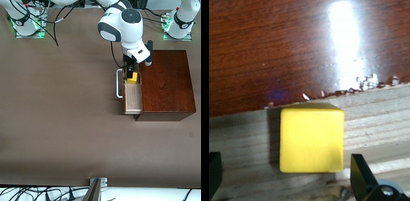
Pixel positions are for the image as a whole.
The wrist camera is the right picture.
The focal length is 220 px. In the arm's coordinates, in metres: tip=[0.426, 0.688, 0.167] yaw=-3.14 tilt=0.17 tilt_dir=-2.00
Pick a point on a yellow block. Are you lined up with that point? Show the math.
Yellow block: pixel (312, 138)
Spot straight below the gripper: (288, 156)
Gap right in the picture ≈ 0.019 m
Gap up in the picture ≈ 0.014 m
Picture right, in the arm's axes = (cos(yaw), sin(yaw)) = (cos(-3.14), sin(-3.14)) = (-1.000, -0.002)
Picture up, in the arm's axes = (-sin(yaw), cos(yaw)) = (0.002, -1.000)
Move = gap right × picture right + gap up × picture up = 0.019 × (-1.000, -0.002) + 0.014 × (0.002, -1.000) = (-0.019, -0.014) m
Goal = tip + move = (0.426, 0.688) + (-0.019, -0.014) = (0.407, 0.674) m
Distance to move = √((-0.019)² + (-0.014)²) = 0.024 m
Lined up (within 0.02 m)? 0.024 ≥ 0.02, so no
